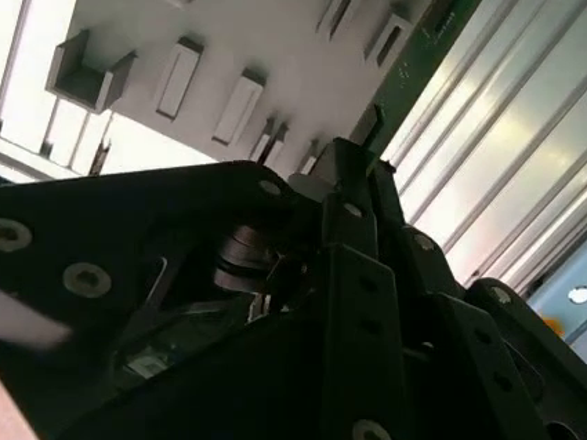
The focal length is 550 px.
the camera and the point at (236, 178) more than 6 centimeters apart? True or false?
True
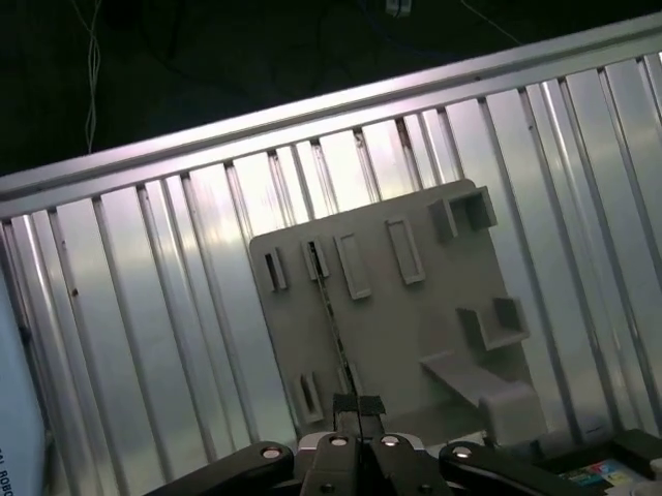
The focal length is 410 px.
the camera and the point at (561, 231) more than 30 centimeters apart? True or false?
True
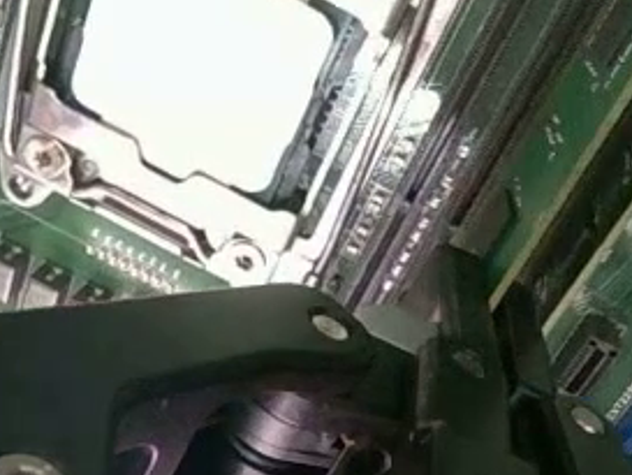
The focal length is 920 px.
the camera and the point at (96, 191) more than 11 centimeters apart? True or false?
True
